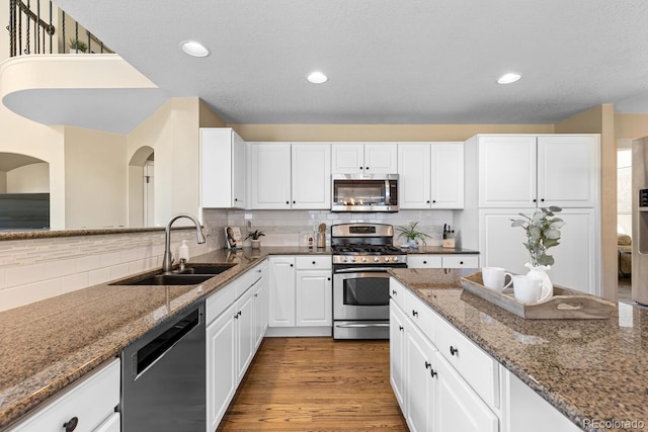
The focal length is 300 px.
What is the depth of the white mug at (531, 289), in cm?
107.3
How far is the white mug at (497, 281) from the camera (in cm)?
130.2
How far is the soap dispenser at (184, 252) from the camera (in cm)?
226.2
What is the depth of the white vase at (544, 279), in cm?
115.7
